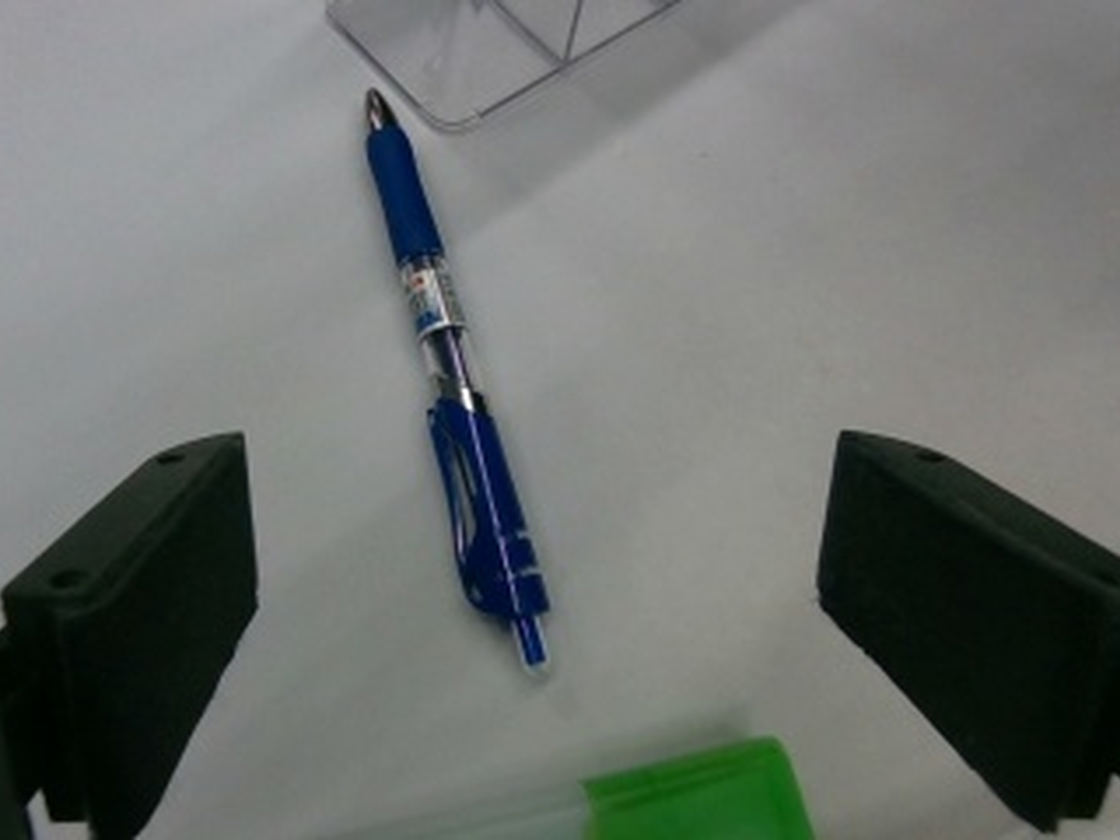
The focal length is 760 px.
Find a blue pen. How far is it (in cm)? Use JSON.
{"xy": [502, 586], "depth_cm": 15.5}
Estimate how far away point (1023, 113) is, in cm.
22.5
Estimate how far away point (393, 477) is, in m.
0.17
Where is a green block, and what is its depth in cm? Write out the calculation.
Location: (719, 796)
Edge pixels: (586, 789), (796, 789)
Size in the image = 796 - 586 = 210 px
Actual size ≈ 3.9 cm
Depth = focal length * actual size / size in the image = 760 * 3.9 / 210 = 14.1 cm
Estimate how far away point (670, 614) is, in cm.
16.2
